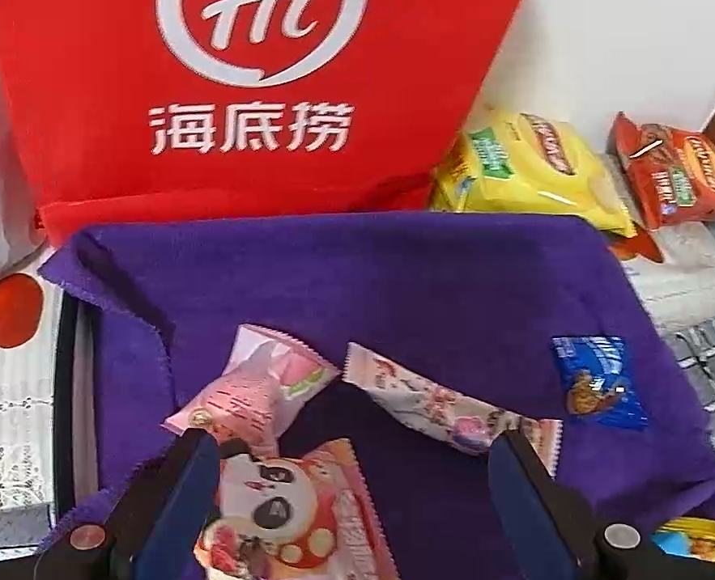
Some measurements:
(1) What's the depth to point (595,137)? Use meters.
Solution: 0.461 meters
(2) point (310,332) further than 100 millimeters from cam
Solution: yes
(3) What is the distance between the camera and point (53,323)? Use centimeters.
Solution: 23.3 centimeters
